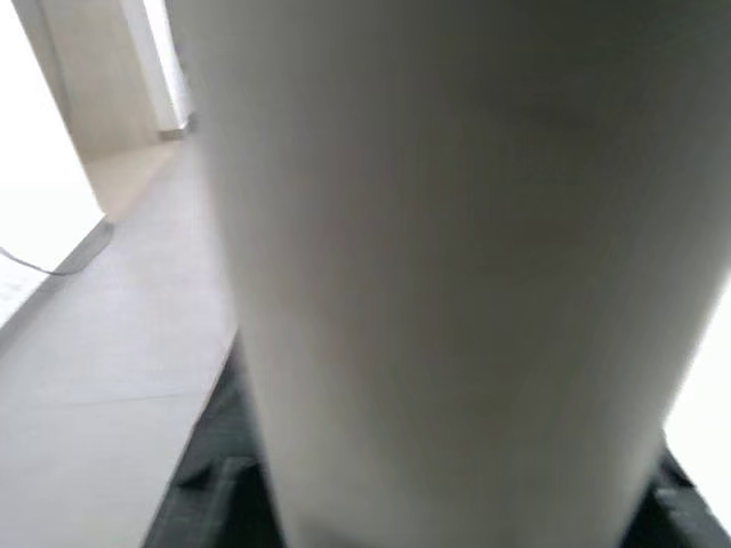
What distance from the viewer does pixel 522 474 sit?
0.064 meters

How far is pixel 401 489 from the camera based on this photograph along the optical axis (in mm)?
66

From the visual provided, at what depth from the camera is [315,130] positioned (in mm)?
49

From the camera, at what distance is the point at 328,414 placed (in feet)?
0.208

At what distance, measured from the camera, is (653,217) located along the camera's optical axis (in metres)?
0.050

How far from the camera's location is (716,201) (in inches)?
1.97

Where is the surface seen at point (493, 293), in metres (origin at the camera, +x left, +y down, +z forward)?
(-0.015, 0.003, 0.053)

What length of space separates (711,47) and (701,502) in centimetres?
6.1

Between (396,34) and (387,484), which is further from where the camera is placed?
(387,484)

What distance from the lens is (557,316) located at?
54mm

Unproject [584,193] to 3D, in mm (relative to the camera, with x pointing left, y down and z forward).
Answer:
(-23, -8, 47)

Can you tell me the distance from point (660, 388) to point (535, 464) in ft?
0.064

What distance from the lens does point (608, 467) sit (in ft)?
0.213

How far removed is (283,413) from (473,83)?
50 millimetres

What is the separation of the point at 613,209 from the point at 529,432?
0.103ft

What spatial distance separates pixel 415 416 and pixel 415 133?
0.036m

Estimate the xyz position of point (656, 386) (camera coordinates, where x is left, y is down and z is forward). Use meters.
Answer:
(-0.038, 0.016, 0.060)

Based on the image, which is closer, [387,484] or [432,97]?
[432,97]

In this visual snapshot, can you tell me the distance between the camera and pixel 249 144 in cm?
5.2
